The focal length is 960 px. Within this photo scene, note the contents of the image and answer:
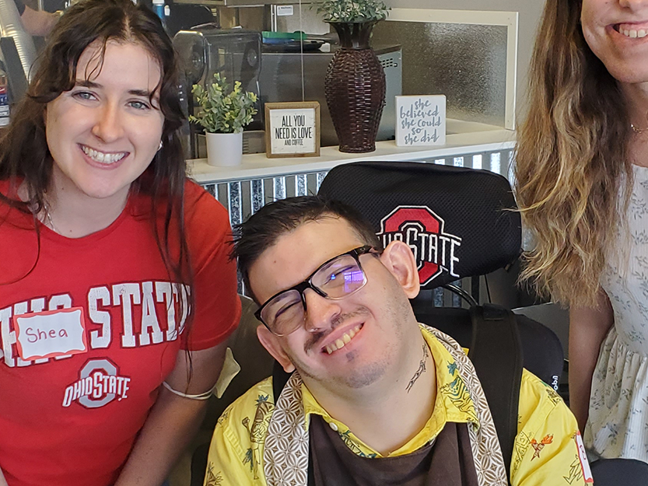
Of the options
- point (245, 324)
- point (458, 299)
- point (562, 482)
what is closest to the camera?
point (562, 482)

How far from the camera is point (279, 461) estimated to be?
1.33 meters

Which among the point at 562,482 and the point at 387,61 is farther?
the point at 387,61

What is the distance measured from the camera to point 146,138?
1.33m

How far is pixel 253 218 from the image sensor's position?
4.35ft

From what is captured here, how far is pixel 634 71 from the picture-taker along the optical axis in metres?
1.32

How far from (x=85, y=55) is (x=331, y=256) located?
44cm

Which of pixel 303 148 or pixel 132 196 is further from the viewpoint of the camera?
pixel 303 148

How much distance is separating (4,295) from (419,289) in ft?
2.05

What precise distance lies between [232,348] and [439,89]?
68.7 inches

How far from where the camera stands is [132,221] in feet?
4.75

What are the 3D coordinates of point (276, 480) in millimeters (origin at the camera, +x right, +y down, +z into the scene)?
(-67, 328, 1332)

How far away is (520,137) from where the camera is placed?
1.59m

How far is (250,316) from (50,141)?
499mm

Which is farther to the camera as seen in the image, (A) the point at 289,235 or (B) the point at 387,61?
(B) the point at 387,61

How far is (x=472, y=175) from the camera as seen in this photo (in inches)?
64.0

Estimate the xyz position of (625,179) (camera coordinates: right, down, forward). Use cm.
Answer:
(44, -9, 143)

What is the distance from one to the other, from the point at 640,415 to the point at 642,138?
1.38 ft

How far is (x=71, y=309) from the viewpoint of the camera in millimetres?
1386

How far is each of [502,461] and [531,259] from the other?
38cm

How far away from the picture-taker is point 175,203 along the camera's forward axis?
1.47 meters

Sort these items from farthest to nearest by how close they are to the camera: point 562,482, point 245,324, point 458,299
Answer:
1. point 458,299
2. point 245,324
3. point 562,482

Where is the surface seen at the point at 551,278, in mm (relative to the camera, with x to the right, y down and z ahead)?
(355, 55, 1537)
